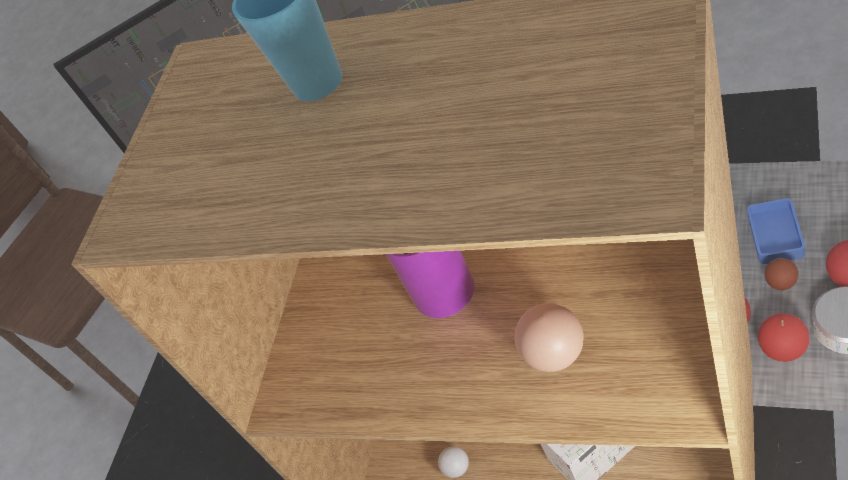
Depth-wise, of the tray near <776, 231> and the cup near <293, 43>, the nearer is the cup.
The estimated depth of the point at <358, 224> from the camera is 72.0 cm.
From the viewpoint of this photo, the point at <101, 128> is 365.7 cm away.
